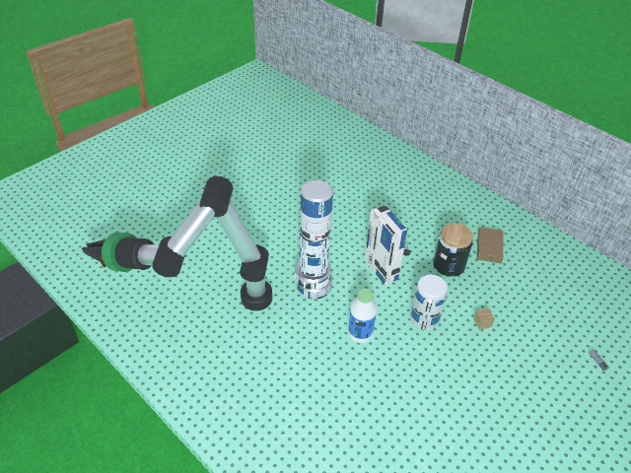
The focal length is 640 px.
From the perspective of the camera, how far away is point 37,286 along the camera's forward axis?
2282 millimetres

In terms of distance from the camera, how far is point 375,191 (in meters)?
1.772

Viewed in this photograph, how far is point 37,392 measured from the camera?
2261 millimetres

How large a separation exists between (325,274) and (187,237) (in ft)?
1.165

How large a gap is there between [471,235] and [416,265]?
162 mm

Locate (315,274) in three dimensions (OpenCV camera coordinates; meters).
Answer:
(0.001, 0.086, 1.442)

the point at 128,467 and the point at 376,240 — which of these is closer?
the point at 376,240

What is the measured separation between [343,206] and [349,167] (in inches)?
6.68

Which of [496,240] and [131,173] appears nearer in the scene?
[496,240]

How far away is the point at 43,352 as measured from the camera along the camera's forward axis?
2.300 m

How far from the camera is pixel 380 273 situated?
1.533m

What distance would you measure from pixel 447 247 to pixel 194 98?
1.028 meters

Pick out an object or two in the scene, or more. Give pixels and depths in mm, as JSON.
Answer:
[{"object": "box", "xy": [490, 245], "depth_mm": 1605}, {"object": "jar", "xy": [453, 249], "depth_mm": 1489}, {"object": "bottle", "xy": [362, 316], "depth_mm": 1348}, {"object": "can", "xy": [314, 256], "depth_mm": 1399}]

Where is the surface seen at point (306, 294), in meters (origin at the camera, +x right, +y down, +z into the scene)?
(-0.022, 0.135, 1.486)

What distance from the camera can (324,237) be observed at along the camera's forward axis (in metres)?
1.361

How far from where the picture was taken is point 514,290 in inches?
60.42

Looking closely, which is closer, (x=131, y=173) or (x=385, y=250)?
(x=385, y=250)

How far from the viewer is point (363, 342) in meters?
1.415
